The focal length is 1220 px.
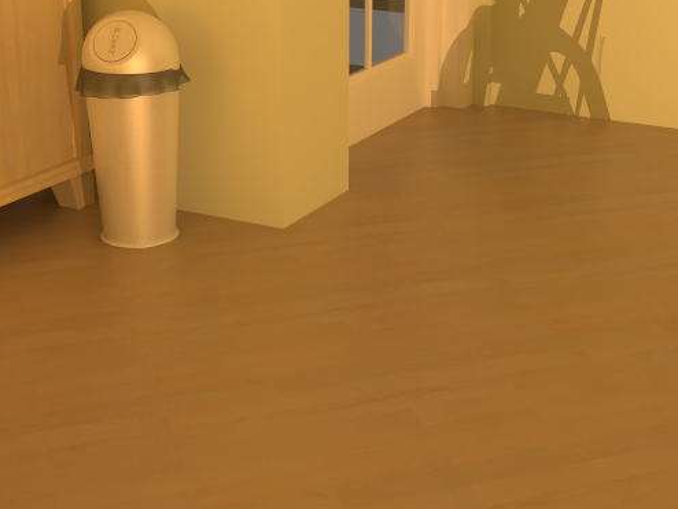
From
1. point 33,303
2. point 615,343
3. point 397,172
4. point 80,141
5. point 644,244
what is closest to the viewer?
point 615,343

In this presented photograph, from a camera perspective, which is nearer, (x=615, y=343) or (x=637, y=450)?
(x=637, y=450)

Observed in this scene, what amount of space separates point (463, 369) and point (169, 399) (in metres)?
0.54

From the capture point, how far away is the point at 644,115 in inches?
154

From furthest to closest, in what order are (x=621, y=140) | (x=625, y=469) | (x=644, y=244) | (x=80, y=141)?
1. (x=621, y=140)
2. (x=80, y=141)
3. (x=644, y=244)
4. (x=625, y=469)

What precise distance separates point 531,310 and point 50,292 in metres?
1.01

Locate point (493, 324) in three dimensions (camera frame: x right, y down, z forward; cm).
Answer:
(31, 14, 247)

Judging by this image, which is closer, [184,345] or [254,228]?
[184,345]

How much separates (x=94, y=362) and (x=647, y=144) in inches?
79.6

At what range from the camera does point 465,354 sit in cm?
234

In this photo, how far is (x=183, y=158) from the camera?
3072mm

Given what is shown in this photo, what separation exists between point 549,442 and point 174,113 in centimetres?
125

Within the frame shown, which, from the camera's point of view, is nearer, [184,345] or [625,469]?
[625,469]

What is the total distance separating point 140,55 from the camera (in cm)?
271

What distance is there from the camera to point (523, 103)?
4.09m

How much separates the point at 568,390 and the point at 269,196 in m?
1.05

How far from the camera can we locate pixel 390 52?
3.84m

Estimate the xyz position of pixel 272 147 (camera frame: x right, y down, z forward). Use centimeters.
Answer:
(-16, -26, 294)

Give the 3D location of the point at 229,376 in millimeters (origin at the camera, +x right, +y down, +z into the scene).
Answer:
(-196, 221, 2270)

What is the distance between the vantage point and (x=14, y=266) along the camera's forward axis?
2777 millimetres

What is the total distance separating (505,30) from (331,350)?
2.00m

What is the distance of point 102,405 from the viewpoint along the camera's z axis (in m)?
2.18

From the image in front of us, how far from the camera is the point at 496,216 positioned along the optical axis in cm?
308
